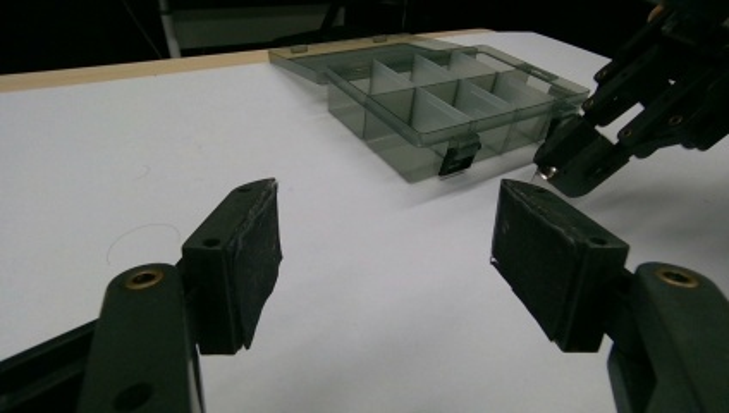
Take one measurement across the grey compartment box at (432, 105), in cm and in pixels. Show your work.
Real size ≈ 22.2 cm
Edges: (335, 116), (585, 89)
Size in the image = √((585 − 335)² + (116 − 89)²) = 251 px
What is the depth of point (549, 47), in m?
0.589
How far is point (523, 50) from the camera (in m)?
0.559
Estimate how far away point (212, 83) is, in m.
0.371
